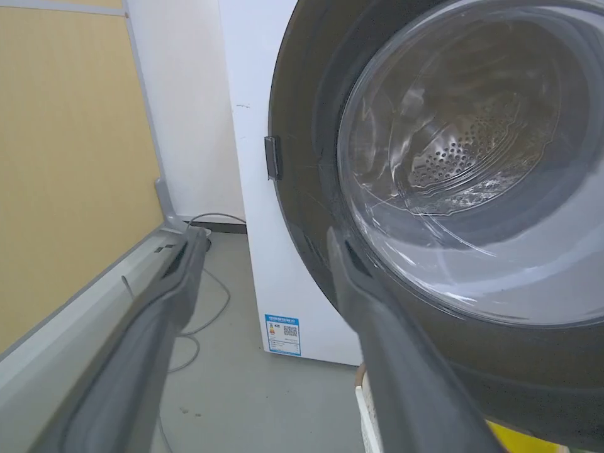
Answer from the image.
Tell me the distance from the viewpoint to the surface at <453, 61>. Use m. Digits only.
0.382
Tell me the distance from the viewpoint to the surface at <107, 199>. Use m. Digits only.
0.862
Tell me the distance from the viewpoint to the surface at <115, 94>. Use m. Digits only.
0.831
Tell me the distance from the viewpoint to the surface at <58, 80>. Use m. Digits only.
0.659
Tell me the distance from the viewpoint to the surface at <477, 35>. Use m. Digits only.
0.357
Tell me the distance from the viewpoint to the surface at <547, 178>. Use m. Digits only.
0.433
